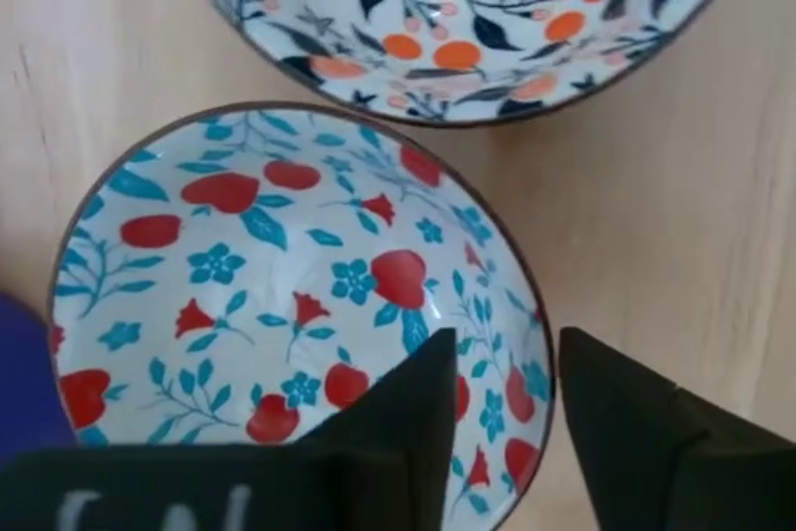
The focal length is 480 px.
What does the arm have to do, in the gripper's frame, to bring its fingertips to the floral bowl at (x=282, y=244)?
(A) 6.9 cm left, 1.2 cm up, 4.6 cm forward
(B) 6.9 cm right, 1.2 cm up, 4.6 cm forward
-> A
